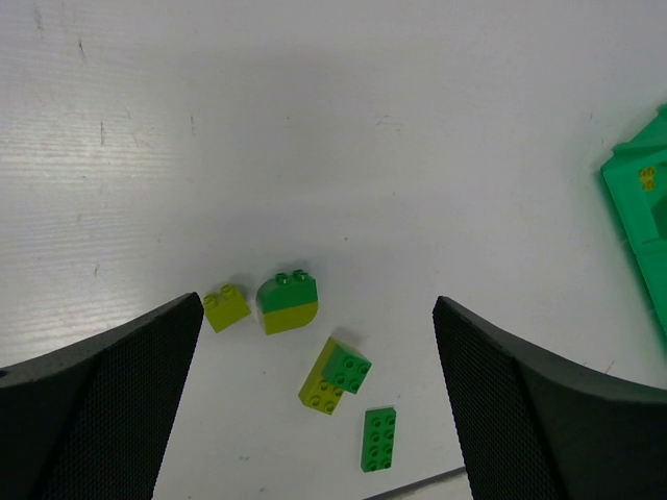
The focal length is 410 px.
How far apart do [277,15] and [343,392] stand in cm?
33.1

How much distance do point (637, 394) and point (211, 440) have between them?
1.197 ft

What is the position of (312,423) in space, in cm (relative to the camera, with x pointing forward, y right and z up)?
(39.4, -1.9, -16.6)

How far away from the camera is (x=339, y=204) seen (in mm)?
370

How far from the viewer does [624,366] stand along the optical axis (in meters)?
0.55

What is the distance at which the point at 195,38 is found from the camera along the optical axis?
30.9 cm

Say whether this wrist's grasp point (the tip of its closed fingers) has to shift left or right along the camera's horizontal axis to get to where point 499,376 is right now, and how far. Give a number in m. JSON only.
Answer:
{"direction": "right", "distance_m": 0.043}

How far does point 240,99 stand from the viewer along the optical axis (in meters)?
0.33

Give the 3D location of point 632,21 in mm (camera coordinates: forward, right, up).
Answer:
(465, 345, 266)

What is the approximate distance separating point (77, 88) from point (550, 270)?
49.7 cm

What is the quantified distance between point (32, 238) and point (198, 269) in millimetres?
118

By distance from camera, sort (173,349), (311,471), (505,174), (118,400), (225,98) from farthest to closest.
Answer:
1. (505,174)
2. (311,471)
3. (225,98)
4. (173,349)
5. (118,400)

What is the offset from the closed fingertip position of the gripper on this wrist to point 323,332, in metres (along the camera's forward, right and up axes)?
(0.234, -0.002, -0.058)

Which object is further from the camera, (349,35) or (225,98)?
(349,35)

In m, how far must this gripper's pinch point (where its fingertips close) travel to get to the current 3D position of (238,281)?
0.21

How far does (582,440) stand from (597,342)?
0.56 metres

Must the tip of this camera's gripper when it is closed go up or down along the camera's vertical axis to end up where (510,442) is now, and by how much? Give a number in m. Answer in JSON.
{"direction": "down", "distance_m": 0.022}

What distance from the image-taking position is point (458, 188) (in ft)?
1.36

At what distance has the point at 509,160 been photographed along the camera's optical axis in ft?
1.41

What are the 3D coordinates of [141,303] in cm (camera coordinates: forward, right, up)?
(32.4, -15.2, -4.1)

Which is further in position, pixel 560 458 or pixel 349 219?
pixel 349 219

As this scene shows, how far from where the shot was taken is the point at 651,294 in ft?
1.68

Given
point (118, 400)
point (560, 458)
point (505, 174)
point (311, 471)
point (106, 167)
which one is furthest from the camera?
point (505, 174)

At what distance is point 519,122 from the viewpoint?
1.407ft

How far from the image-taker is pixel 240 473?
37.5cm

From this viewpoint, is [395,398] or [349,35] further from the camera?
[395,398]
